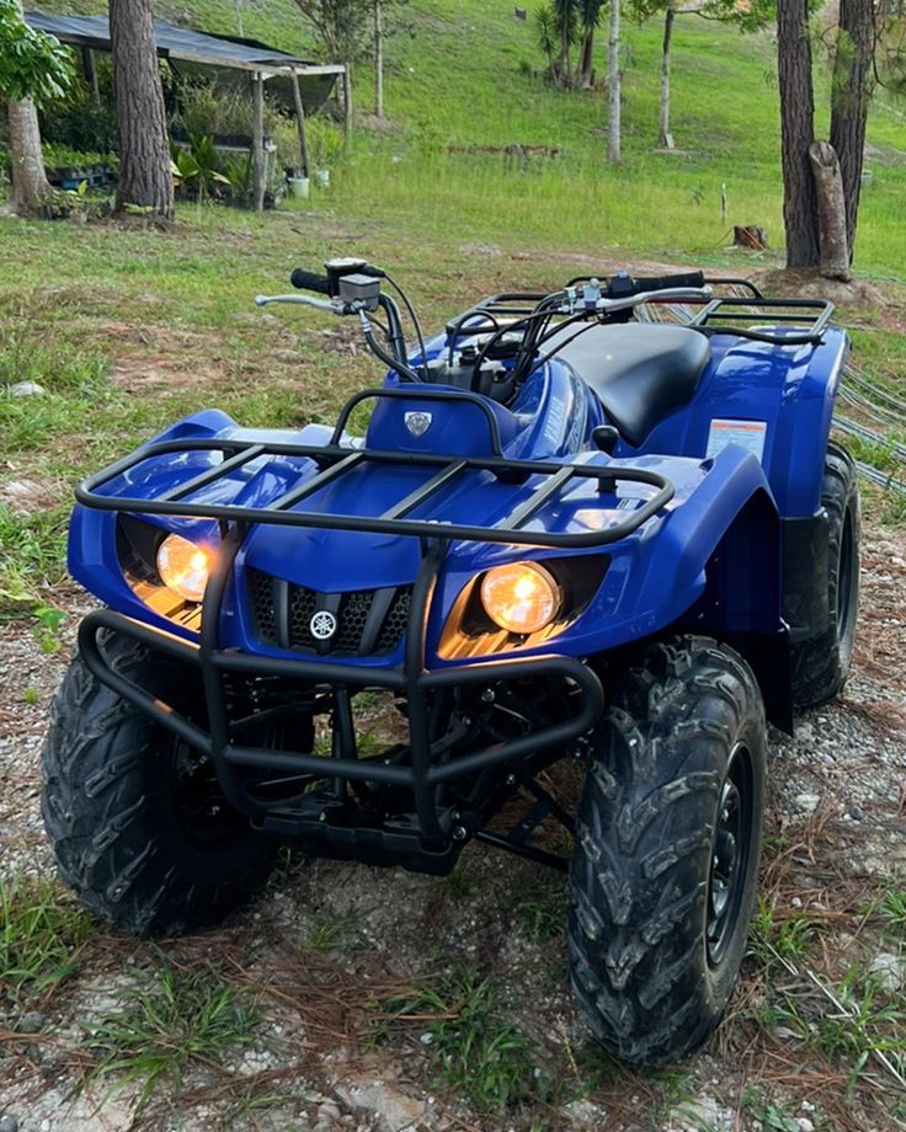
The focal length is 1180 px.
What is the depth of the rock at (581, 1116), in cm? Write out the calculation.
Endpoints: (562, 1113), (605, 1113)
True span ~ 7.8 cm
Apparent span = 605 - 562 = 43 px
Depth = focal length * true span / apparent span = 1180 * 7.8 / 43 = 214.0 cm
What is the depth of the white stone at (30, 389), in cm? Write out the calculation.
Endpoints: (9, 392), (43, 387)
True span ~ 18.4 cm
Apparent span = sqrt((43 - 9)**2 + (392 - 387)**2) = 34 px
Depth = focal length * true span / apparent span = 1180 * 18.4 / 34 = 638.6 cm
